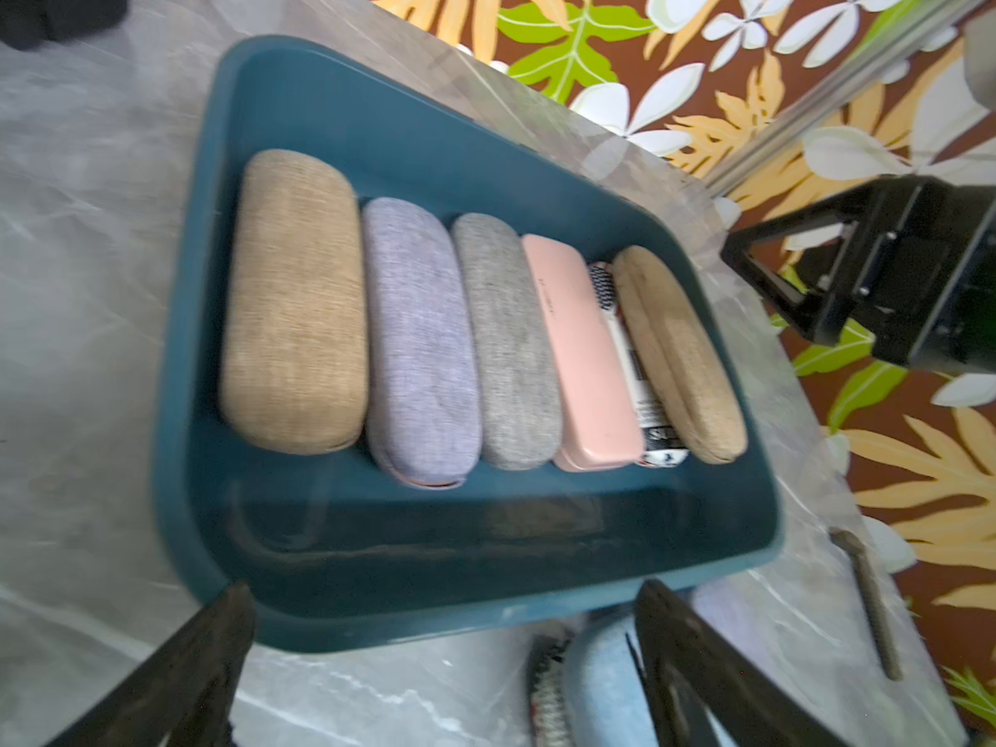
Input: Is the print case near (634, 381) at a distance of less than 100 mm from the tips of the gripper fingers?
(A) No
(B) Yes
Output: A
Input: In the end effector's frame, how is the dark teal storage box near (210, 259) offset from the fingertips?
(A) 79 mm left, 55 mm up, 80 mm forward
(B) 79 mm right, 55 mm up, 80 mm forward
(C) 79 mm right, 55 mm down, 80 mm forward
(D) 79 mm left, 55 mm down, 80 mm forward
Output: A
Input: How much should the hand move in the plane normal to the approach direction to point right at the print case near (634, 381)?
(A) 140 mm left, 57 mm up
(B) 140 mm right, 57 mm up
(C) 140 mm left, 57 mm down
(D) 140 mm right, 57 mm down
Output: D
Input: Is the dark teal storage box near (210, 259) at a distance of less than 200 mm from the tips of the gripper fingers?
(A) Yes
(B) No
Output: A
